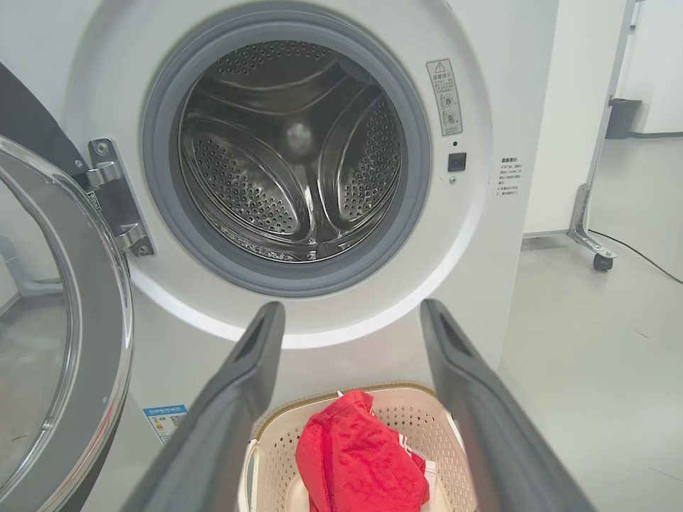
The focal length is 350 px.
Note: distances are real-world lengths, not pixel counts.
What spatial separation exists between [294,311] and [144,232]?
0.716 feet

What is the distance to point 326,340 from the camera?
0.51 m

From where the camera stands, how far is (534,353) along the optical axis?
2.772 ft

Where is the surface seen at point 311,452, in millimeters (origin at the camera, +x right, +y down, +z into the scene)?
(-39, 252, 431)

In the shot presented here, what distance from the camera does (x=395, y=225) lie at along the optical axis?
0.46 meters

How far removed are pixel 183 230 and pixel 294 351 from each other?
0.23 meters

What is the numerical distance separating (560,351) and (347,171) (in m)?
0.77

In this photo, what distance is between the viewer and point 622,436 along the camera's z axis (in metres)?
0.65

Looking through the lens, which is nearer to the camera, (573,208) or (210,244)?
(210,244)

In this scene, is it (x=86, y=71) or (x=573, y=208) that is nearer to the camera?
(x=86, y=71)

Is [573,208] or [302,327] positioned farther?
[573,208]

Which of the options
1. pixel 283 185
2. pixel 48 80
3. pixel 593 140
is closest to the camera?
pixel 48 80

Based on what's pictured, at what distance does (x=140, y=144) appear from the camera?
39.6 centimetres

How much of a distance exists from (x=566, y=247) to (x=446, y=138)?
4.119ft

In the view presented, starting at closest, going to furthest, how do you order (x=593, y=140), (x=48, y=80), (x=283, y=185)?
1. (x=48, y=80)
2. (x=283, y=185)
3. (x=593, y=140)

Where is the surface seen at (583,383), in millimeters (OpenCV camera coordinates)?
(560, 296, 769)

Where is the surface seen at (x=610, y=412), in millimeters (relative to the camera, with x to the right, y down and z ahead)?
(575, 334, 700)

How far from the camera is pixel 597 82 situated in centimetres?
96.9

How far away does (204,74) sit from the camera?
0.38m

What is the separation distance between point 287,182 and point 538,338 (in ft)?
2.62

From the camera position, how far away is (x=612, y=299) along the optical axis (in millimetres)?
1102

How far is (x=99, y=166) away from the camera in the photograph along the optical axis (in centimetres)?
37.4

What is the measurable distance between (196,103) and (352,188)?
0.681ft
